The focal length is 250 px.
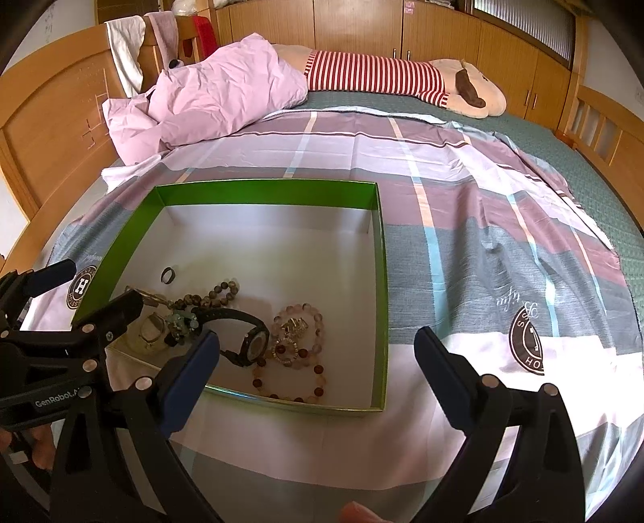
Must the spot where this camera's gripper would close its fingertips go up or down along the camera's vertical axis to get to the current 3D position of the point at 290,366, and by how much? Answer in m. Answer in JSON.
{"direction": "down", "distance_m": 0.053}

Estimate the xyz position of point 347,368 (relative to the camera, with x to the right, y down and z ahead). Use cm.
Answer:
(2.5, 9.1, 19.7)

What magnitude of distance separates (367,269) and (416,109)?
2.235ft

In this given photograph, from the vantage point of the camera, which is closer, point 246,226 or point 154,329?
point 154,329

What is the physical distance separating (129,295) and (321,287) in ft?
0.584

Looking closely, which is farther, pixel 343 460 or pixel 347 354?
pixel 347 354

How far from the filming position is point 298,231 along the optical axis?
0.973ft

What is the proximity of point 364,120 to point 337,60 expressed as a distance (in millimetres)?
421

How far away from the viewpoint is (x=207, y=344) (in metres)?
0.092

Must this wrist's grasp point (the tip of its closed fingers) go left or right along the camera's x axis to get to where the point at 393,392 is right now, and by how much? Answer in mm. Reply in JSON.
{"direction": "right", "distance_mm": 62}

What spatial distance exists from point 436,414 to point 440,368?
131 millimetres

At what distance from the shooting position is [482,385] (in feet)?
0.200

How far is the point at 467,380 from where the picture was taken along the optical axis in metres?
0.066

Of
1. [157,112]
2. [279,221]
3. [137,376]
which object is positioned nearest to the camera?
[137,376]

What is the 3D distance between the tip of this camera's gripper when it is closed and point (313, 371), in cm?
8.8

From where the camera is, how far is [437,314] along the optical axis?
224 mm

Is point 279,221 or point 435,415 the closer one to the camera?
point 435,415

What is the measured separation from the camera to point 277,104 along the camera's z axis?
0.554m

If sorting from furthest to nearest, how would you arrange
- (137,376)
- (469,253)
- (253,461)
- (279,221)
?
1. (279,221)
2. (469,253)
3. (137,376)
4. (253,461)

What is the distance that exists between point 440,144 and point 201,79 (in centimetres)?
60.8

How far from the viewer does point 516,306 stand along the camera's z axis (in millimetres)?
208

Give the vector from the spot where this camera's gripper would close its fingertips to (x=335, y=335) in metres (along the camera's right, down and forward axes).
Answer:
(0.015, 0.030, 0.088)

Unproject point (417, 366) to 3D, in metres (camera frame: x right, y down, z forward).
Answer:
(0.088, 0.093, 0.194)

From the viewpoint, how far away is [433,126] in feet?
1.701

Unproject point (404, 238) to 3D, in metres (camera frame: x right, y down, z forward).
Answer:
(0.105, -0.029, 0.290)

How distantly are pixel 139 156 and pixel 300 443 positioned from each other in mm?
578

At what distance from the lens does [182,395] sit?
0.223 feet
